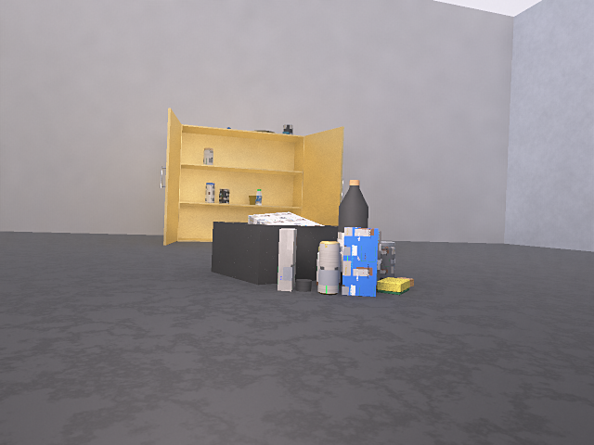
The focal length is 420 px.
**Could you tell me how far apart the box seen at (287, 260) and the sponge seen at (393, 286) really are in centimetres? Format: JSON**
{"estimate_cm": 28.9}

**Estimate depth: the sponge seen at (393, 286). Give it in centimetres. Format: JSON**
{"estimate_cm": 111.6}

**Which has the larger depth value, the spot at (335, 216) or the box seen at (287, 260)? Format: JSON**
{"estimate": "spot at (335, 216)"}

**how much behind the can seen at (329, 267) is the spot at (395, 267)
Give it in centimetres. Format: JSON**
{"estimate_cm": 71.6}

